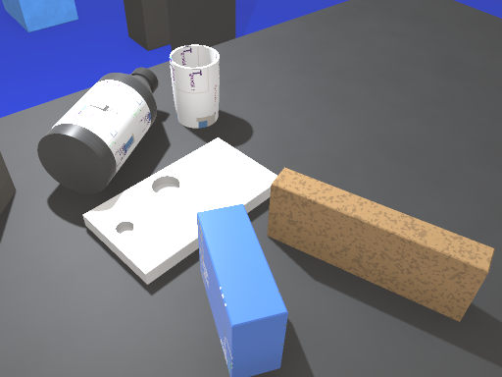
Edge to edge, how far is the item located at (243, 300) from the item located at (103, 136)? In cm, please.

11.4

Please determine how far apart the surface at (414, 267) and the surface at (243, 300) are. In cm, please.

13.6

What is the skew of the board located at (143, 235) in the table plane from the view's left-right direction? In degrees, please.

46

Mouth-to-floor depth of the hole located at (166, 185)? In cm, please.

0.9

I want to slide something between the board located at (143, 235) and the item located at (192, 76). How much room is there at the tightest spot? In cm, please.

3.7

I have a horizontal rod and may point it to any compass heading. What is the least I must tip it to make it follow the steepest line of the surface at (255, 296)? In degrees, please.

0

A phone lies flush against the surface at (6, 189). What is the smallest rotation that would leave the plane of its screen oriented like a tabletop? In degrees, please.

90

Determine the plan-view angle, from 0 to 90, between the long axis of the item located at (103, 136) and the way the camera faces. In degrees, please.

14

